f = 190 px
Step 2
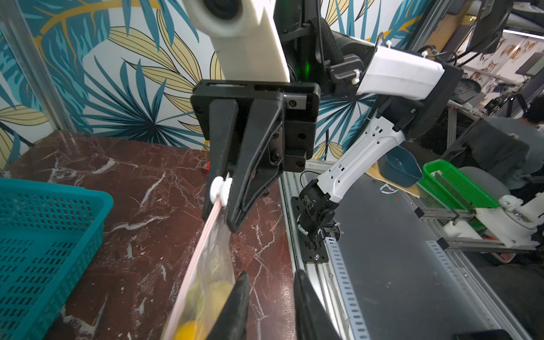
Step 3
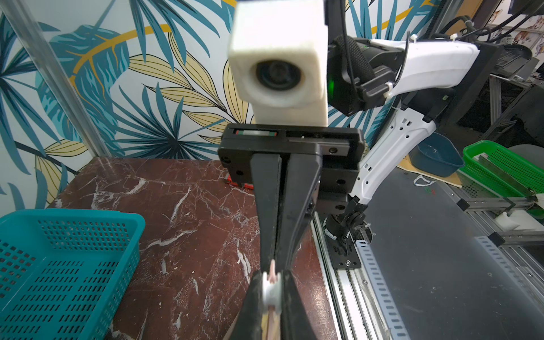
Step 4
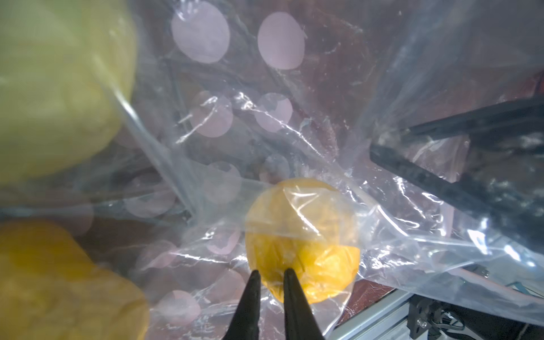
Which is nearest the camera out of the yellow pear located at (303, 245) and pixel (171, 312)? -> the yellow pear located at (303, 245)
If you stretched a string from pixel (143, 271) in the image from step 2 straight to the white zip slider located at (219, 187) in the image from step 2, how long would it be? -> around 402 mm
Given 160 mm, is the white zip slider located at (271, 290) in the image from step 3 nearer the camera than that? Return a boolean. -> true
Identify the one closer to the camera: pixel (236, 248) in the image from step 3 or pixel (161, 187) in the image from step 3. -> pixel (236, 248) in the image from step 3
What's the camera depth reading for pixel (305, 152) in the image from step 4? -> around 150 mm
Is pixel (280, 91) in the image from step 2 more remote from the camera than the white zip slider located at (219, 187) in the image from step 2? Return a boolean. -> true
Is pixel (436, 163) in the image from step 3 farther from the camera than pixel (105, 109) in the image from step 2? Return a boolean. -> true
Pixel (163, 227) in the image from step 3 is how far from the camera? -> around 495 mm
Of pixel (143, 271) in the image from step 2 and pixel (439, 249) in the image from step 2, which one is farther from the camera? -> pixel (439, 249) in the image from step 2
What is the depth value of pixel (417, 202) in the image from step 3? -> around 643 mm
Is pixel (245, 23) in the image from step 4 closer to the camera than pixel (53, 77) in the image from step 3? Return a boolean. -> true
